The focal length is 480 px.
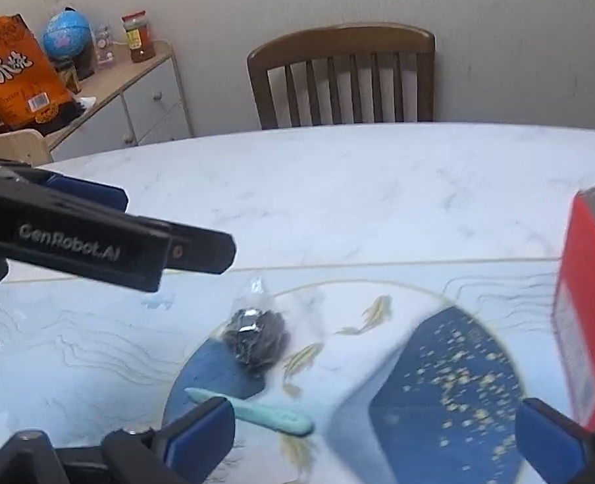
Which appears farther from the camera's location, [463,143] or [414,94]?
[414,94]

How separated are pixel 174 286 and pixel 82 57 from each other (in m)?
1.08

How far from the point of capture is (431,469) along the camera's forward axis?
0.832ft

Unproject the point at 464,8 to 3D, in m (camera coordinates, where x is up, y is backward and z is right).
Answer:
(0.590, -1.072, 0.389)

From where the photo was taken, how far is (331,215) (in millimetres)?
489

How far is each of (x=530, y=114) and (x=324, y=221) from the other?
98.6 centimetres

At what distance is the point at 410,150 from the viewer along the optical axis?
577 mm

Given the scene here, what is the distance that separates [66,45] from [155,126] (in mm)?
363

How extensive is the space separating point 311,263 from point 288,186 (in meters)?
0.14

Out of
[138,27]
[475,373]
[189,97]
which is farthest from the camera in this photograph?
[189,97]

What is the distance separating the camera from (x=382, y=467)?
10.31 inches

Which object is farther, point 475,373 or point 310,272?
point 310,272

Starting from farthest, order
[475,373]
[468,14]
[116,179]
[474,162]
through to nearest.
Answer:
1. [468,14]
2. [116,179]
3. [474,162]
4. [475,373]

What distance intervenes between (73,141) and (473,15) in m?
0.95

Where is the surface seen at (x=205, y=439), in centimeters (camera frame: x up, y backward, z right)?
(-4.8, -11.4, -2.4)

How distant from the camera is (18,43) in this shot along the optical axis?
0.69m

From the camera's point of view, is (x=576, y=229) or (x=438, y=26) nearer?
(x=576, y=229)

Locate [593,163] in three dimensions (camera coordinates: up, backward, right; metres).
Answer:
(0.102, -0.502, 0.346)

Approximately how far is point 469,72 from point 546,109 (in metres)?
0.24

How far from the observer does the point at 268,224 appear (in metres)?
0.49

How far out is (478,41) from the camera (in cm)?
111.2

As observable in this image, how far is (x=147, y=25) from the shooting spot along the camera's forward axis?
119.5cm

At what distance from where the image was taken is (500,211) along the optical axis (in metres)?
0.45
